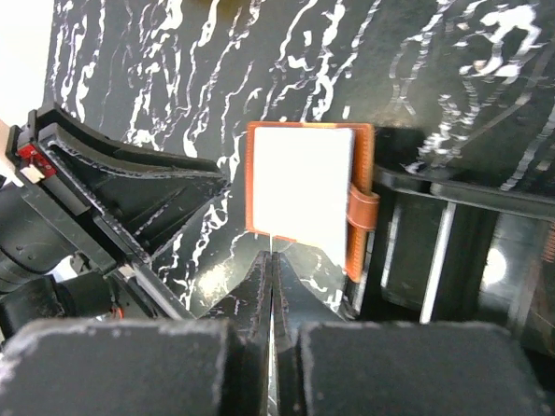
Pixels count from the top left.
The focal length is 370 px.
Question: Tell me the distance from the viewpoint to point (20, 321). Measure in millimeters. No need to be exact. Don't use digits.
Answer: Three hundred ninety-seven millimetres.

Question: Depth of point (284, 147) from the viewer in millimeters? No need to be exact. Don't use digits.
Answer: Three hundred four millimetres.

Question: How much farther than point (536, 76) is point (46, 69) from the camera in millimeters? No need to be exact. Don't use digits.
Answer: Three hundred twenty-five millimetres.

